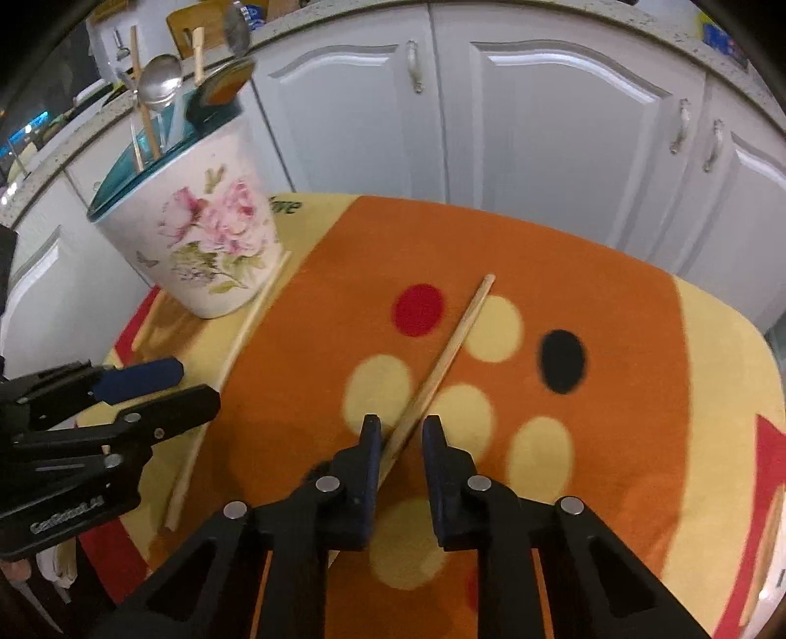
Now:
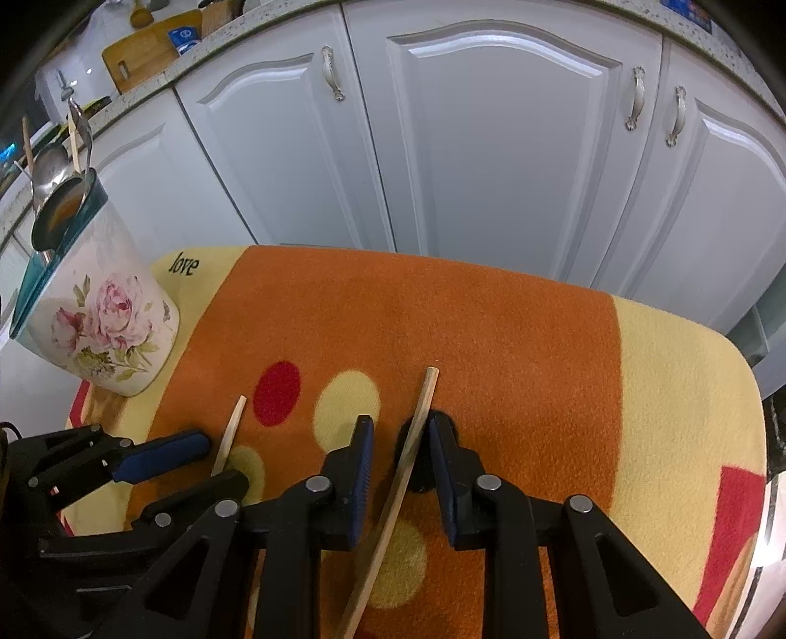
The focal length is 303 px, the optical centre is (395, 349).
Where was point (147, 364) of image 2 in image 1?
[250, 281]
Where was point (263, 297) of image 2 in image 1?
[388, 233]
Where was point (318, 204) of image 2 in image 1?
[379, 187]
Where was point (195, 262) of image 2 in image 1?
[296, 203]
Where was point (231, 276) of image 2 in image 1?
[345, 215]
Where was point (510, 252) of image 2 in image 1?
hidden
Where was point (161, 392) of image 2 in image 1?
[263, 310]
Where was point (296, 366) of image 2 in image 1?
[437, 288]
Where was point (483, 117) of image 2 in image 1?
[550, 125]
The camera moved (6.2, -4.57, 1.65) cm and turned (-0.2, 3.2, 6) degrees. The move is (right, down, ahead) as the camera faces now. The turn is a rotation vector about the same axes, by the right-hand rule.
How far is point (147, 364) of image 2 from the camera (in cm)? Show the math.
Match in image 1: (250, 281)
Lens distortion: too large to triangulate
Depth ≈ 15.7 cm
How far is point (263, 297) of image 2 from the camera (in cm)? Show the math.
Match in image 1: (388, 233)
Lens distortion: too large to triangulate
Depth ≈ 18.2 cm
